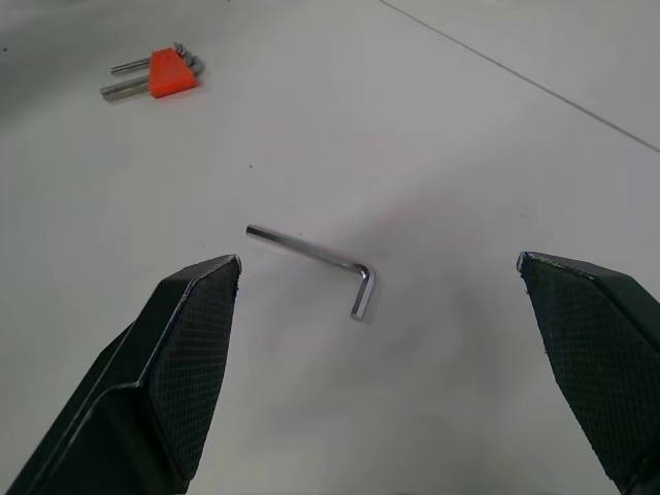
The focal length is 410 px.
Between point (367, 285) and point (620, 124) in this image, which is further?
point (620, 124)

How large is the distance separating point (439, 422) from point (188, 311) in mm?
80

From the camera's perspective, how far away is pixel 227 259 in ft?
0.319

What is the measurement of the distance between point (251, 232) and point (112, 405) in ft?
0.475

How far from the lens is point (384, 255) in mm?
186

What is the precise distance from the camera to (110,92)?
26.4 cm

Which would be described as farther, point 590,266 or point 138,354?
point 590,266

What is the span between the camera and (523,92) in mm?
252

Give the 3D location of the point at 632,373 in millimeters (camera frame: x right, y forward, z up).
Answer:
(50, 65, -21)

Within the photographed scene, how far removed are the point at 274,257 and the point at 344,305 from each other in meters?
0.042

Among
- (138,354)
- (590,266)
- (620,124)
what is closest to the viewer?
(138,354)

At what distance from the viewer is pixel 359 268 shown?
0.183m

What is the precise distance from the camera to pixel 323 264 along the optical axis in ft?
0.609

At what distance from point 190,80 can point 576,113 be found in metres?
0.240

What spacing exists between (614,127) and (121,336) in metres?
0.274

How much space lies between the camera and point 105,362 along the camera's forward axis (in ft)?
0.202

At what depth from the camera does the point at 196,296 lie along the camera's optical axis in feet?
0.246

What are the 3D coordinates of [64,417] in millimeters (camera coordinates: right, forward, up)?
(-36, 55, -23)

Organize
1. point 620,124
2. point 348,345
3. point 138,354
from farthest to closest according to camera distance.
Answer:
point 620,124 → point 348,345 → point 138,354

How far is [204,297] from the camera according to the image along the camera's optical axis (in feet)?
0.259

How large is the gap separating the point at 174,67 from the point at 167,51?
2.3 cm

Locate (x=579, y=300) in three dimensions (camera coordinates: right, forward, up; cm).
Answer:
(5.0, 7.8, -1.0)

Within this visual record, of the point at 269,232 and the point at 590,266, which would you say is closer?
the point at 590,266
